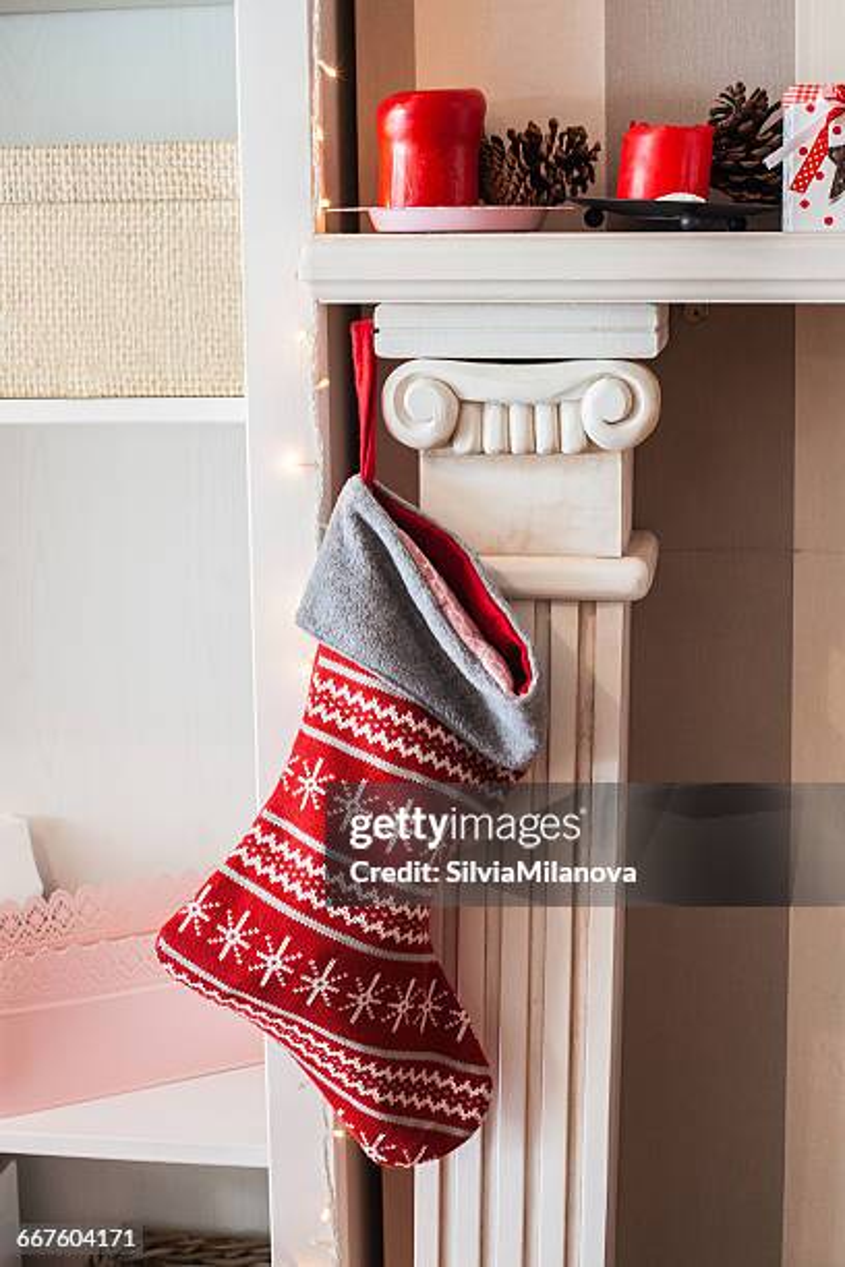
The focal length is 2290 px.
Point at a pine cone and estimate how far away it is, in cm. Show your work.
Pixel: (746, 145)
Edge pixels: (740, 83), (750, 201)
Span in pixels = √((750 - 740)² + (201 - 83)²) = 118 px
Actual span ≈ 7.9 cm
Depth = focal length × actual span / span in pixels = 2290 × 7.9 / 118 = 153.3 cm
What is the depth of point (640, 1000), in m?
1.753
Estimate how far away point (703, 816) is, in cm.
171.3
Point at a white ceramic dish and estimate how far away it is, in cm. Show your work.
Pixel: (456, 220)
Edge pixels: (371, 220), (543, 220)
Span in pixels = 543 - 371 = 172 px
Actual span ≈ 10.9 cm
Depth = focal length × actual span / span in pixels = 2290 × 10.9 / 172 = 145.1 cm
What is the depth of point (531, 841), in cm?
151.8
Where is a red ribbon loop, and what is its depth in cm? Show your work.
Pixel: (365, 392)
Edge pixels: (363, 321), (369, 483)
Span in pixels = √((369 - 363)² + (483 - 321)²) = 162 px
Actual span ≈ 10.5 cm
Depth = focal length × actual span / span in pixels = 2290 × 10.5 / 162 = 148.4 cm
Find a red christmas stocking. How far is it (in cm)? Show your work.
Pixel: (363, 733)
Edge pixels: (344, 1125), (413, 510)
Span in pixels = √((413 - 344)² + (1125 - 510)²) = 619 px
Actual span ≈ 40.2 cm
Depth = focal length × actual span / span in pixels = 2290 × 40.2 / 619 = 148.7 cm
